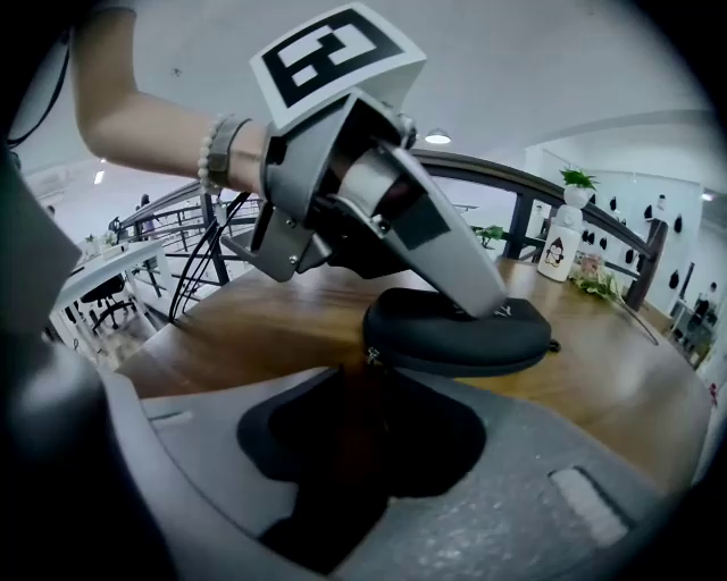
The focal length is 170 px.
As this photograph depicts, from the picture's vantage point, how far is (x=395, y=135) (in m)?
0.065

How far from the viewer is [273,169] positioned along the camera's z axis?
0.071 m

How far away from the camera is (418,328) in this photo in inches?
3.86

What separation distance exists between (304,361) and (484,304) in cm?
13.3

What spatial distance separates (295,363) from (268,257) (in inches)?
3.29

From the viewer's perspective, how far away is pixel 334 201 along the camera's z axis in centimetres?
9.1

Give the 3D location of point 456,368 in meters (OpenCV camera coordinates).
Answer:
(0.056, 0.051, 0.095)

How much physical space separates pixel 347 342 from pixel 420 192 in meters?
0.125

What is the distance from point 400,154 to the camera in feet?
0.217

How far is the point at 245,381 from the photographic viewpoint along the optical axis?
103 mm

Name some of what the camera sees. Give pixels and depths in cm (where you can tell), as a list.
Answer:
- black glasses case [454,336]
- wooden bench [262,323]: 16.0 cm

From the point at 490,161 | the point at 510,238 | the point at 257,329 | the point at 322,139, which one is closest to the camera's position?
the point at 322,139

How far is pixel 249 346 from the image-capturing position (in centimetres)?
13.2

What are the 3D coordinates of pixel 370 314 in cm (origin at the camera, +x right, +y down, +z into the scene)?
(0.3, 1.9, 11.8)

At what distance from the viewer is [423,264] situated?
0.086 metres

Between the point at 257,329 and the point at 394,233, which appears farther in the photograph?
the point at 257,329

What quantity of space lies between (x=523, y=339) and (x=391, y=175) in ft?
0.422

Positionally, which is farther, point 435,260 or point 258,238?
point 258,238
